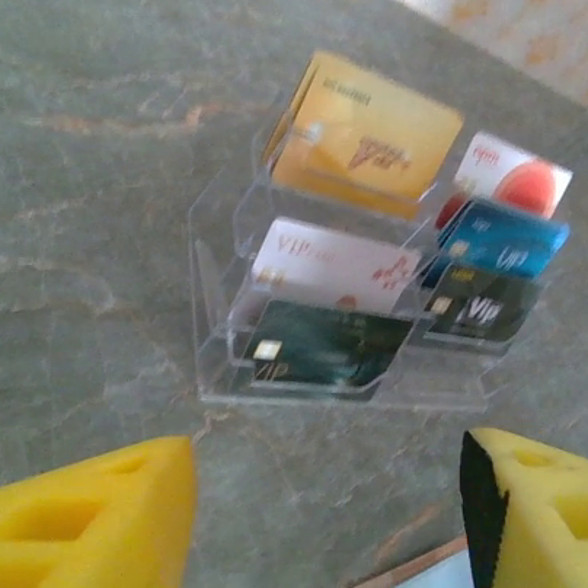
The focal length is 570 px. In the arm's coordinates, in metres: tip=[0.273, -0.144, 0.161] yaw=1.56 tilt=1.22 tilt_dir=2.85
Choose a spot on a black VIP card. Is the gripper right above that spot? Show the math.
Black VIP card: at (310, 345)
Going straight down, the gripper lands at: (59, 579)
Gap right in the image ≈ 0.077 m
Gap up in the image ≈ 0.099 m
Image right, in the arm's axes = (cos(yaw), sin(yaw)) = (cos(1.56), sin(1.56)) = (0.011, 1.000)
Image up, in the arm's axes = (-sin(yaw), cos(yaw)) = (-1.000, 0.011)
Move = gap right * image right + gap up * image up = 0.077 * (0.011, 1.000) + 0.099 * (-1.000, 0.011) = (-0.098, 0.078) m
Target = tip + move = (0.273, -0.144) + (-0.098, 0.078) = (0.175, -0.066) m
Length of the move = sqrt((-0.098)^2 + 0.078^2) = 0.125 m
Lined up (within 0.02 m)? 0.125 >= 0.02, so no
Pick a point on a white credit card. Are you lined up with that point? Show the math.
White credit card: at (307, 262)
Going straight down, the gripper lands at: (59, 579)
Gap right in the image ≈ 0.058 m
Gap up in the image ≈ 0.123 m
Image right, in the arm's axes = (cos(yaw), sin(yaw)) = (cos(1.56), sin(1.56)) = (0.011, 1.000)
Image up, in the arm's axes = (-sin(yaw), cos(yaw)) = (-1.000, 0.011)
Move = gap right * image right + gap up * image up = 0.058 * (0.011, 1.000) + 0.123 * (-1.000, 0.011) = (-0.122, 0.059) m
Target = tip + move = (0.273, -0.144) + (-0.122, 0.059) = (0.151, -0.085) m
Length of the move = sqrt((-0.122)^2 + 0.059^2) = 0.136 m
Lined up (within 0.02 m)? 0.136 >= 0.02, so no
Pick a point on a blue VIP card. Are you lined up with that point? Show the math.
Blue VIP card: at (492, 236)
Going straight down, the gripper lands at: (59, 579)
Gap right in the image ≈ 0.157 m
Gap up in the image ≈ 0.167 m
Image right, in the arm's axes = (cos(yaw), sin(yaw)) = (cos(1.56), sin(1.56)) = (0.011, 1.000)
Image up, in the arm's axes = (-sin(yaw), cos(yaw)) = (-1.000, 0.011)
Move = gap right * image right + gap up * image up = 0.157 * (0.011, 1.000) + 0.167 * (-1.000, 0.011) = (-0.165, 0.159) m
Target = tip + move = (0.273, -0.144) + (-0.165, 0.159) = (0.108, 0.015) m
Length of the move = sqrt((-0.165)^2 + 0.159^2) = 0.229 m
Lined up (within 0.02 m)? 0.229 >= 0.02, so no
